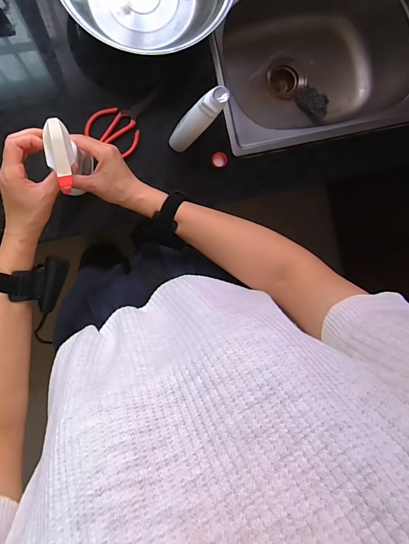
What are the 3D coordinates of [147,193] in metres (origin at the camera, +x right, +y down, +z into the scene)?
(-0.081, -0.112, 0.440)

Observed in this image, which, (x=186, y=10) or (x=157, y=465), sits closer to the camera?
(x=157, y=465)

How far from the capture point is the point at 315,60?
85.5 centimetres

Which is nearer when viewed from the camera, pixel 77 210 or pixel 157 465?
pixel 157 465

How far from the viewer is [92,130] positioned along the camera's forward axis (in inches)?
23.14

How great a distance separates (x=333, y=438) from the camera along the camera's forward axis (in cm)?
20.7

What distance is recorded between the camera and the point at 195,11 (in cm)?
57.1

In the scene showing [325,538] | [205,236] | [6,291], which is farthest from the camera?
[205,236]

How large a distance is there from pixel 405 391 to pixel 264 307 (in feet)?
0.348

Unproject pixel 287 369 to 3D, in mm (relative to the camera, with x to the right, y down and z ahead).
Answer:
(48, 55, 240)

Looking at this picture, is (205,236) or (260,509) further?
(205,236)

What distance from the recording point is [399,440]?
0.207 metres

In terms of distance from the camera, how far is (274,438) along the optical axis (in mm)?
216

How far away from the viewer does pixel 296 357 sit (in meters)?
0.250

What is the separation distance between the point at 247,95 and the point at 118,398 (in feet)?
2.669

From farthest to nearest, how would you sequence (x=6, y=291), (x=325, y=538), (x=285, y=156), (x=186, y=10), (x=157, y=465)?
(x=285, y=156), (x=186, y=10), (x=6, y=291), (x=157, y=465), (x=325, y=538)

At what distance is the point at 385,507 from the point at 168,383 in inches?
5.19

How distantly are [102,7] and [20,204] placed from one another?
470mm

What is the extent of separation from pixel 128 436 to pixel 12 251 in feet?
0.846

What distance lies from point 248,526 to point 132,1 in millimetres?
741

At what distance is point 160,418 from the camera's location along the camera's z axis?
0.803 ft

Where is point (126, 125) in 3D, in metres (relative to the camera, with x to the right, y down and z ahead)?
(-0.157, -0.295, 0.605)

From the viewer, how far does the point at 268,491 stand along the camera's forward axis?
0.200m
